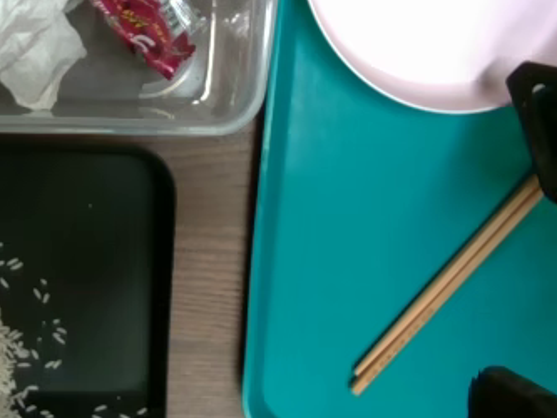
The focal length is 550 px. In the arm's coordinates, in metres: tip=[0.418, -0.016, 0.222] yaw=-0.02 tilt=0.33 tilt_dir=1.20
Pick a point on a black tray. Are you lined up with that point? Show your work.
Black tray: pixel (71, 203)
Spot straight below the gripper: (165, 198)
Error right in the picture ≈ -0.054 m
Error up in the picture ≈ -0.002 m
Picture right, in the arm's axes = (cos(yaw), sin(yaw)) = (cos(-0.02), sin(-0.02)) = (1.000, -0.020)
Picture up, in the arm's axes = (-sin(yaw), cos(yaw)) = (0.020, 1.000)
Move = error right · picture right + error up · picture up = -0.054 · (1.000, -0.020) + (-0.002) · (0.020, 1.000) = (-0.054, -0.001) m
Target = tip + move = (0.418, -0.016) + (-0.054, -0.001) = (0.364, -0.017) m
Length of the move = √((-0.054)² + (-0.001)²) = 0.054 m
Lined up (within 0.02 m)? 0.054 ≥ 0.02, so no
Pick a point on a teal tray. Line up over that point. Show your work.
Teal tray: pixel (387, 178)
Spot straight below the gripper: (165, 198)
Error right in the picture ≈ 0.133 m
Error up in the picture ≈ 0.011 m
Picture right, in the arm's axes = (cos(yaw), sin(yaw)) = (cos(-0.02), sin(-0.02)) = (1.000, -0.020)
Picture up, in the arm's axes = (-sin(yaw), cos(yaw)) = (0.020, 1.000)
Move = error right · picture right + error up · picture up = 0.133 · (1.000, -0.020) + 0.011 · (0.020, 1.000) = (0.133, 0.008) m
Target = tip + move = (0.418, -0.016) + (0.133, 0.008) = (0.551, -0.008) m
Length of the move = √(0.133² + 0.008²) = 0.133 m
Lined up to begin with (within 0.02 m)? 0.133 ≥ 0.02, so no
